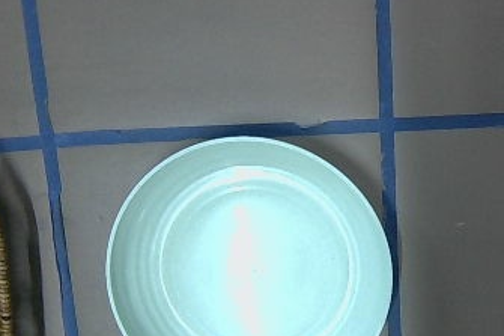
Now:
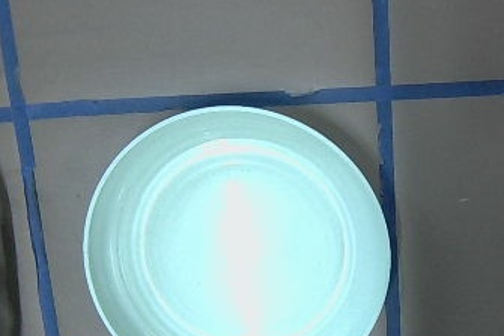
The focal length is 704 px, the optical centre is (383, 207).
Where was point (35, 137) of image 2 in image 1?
[62, 164]
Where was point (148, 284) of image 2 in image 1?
[165, 300]
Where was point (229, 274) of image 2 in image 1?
[241, 292]
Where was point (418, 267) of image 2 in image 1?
[418, 286]
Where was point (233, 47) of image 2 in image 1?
[248, 81]
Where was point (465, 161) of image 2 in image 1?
[462, 188]
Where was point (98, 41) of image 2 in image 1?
[122, 75]
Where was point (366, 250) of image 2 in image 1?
[369, 271]
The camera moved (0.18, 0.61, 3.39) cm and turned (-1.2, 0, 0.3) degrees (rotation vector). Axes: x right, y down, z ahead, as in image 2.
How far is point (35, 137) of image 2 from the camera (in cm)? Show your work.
Same point in image 1: (62, 164)
Lens distortion: small
Corrected for the turn = (62, 164) rotated by (1.2, 0, -0.3) degrees = (61, 151)
Parallax in x = 61 - 35 = 26 px
Pixels from centre = 61 - 383 = -322 px
Depth = (focal length · move right - pixels from centre · move ahead) / parallax = (704 · 0.18 - (-322) · 3.39) / 26 = (126.72 - (-1091.58)) / 26 = 1218.3 / 26 = 46.9 cm
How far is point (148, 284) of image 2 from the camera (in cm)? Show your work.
Same point in image 1: (165, 300)
Lens distortion: small
Corrected for the turn = (165, 300) rotated by (1.2, 0, -0.3) degrees = (166, 286)
Parallax in x = 166 - 148 = 18 px
Pixels from centre = 166 - 383 = -217 px
Depth = (focal length · move right - pixels from centre · move ahead) / parallax = (704 · 0.18 - (-217) · 3.39) / 18 = (126.72 - (-735.63)) / 18 = 862.35 / 18 = 47.9 cm
